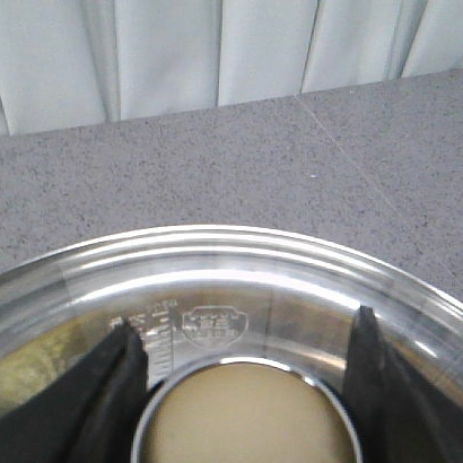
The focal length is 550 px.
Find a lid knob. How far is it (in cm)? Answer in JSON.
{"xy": [246, 453], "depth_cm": 9.6}
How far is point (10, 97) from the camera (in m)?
0.453
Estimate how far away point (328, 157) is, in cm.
50.2
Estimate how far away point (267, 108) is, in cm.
54.9
